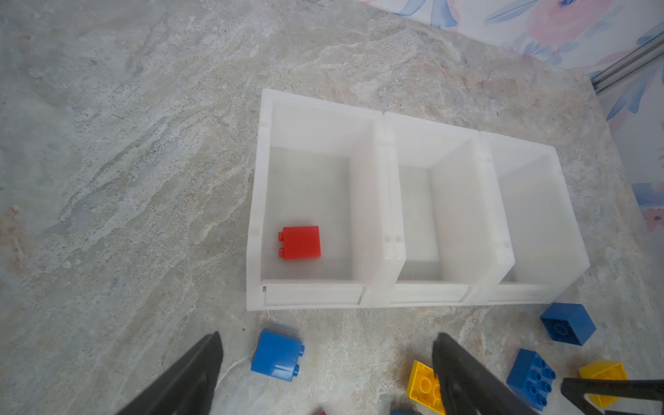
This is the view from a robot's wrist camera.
The estimated width of the red lego at (301, 238) is 37 millimetres.
Measured from the camera, the closer of the red lego at (301, 238) and the blue lego at (565, 319) is the red lego.
